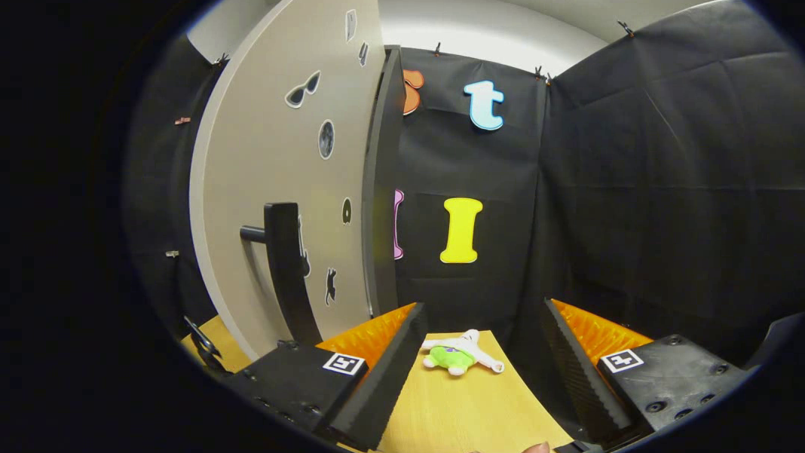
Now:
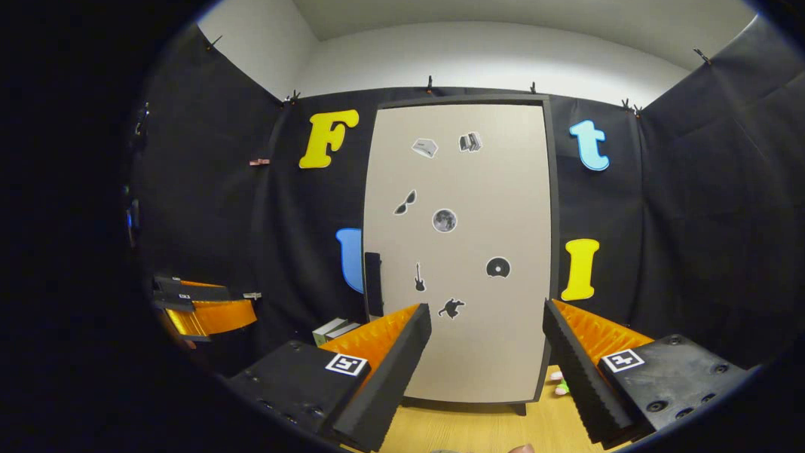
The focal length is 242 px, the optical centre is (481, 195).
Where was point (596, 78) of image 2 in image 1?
[515, 43]
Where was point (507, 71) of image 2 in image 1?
[417, 24]
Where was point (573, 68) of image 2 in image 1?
[491, 30]
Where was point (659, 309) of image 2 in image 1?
[556, 286]
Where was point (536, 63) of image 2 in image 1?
[452, 20]
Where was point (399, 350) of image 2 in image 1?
on the gripper
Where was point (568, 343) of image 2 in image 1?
on the gripper
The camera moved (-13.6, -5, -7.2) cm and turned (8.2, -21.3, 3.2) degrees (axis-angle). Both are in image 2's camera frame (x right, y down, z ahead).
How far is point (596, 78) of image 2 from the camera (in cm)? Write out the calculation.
In image 1: (515, 43)
Lens distortion: too large to triangulate
Depth ≈ 120.6 cm
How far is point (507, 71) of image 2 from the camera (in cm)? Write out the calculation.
In image 1: (417, 24)
Lens distortion: too large to triangulate
Depth ≈ 112.0 cm
